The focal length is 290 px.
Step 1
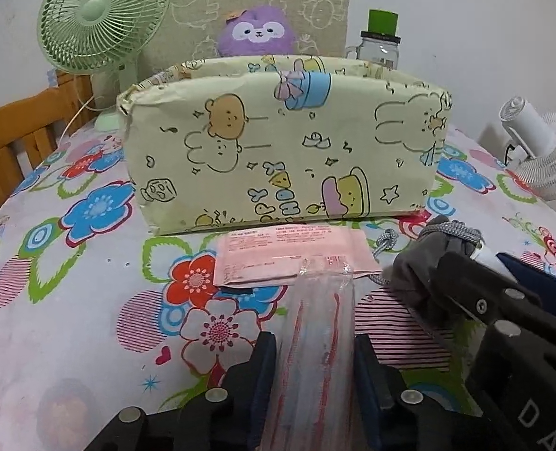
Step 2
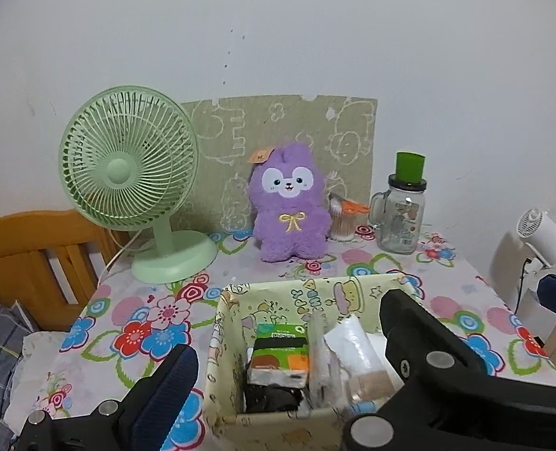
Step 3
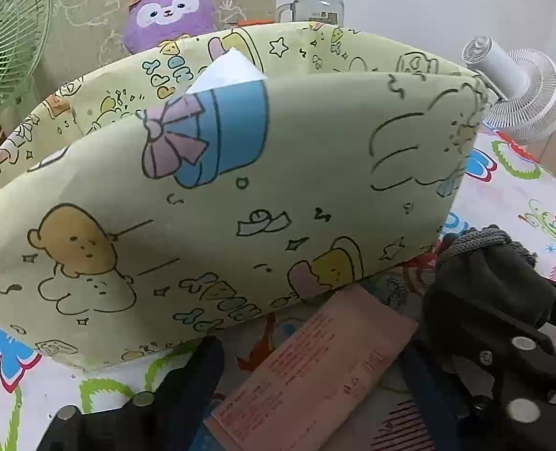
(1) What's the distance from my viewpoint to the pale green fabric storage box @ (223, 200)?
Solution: About 70 mm.
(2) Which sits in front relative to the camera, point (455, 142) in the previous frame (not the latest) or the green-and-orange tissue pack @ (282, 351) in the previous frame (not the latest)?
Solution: The green-and-orange tissue pack @ (282, 351) in the previous frame (not the latest).
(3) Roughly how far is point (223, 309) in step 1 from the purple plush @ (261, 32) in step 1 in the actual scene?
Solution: About 482 mm.
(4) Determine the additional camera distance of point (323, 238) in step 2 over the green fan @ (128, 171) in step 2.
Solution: About 166 mm.
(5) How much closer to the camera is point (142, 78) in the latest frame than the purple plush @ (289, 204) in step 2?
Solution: 336 mm.
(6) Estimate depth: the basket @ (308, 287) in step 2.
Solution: About 289 mm.
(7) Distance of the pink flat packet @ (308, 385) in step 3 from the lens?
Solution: About 96 mm.
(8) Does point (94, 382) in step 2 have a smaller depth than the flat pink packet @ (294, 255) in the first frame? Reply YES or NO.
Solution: NO.
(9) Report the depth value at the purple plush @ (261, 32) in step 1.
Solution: About 433 mm.
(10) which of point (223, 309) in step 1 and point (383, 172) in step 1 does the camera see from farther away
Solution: Point (383, 172) in step 1.
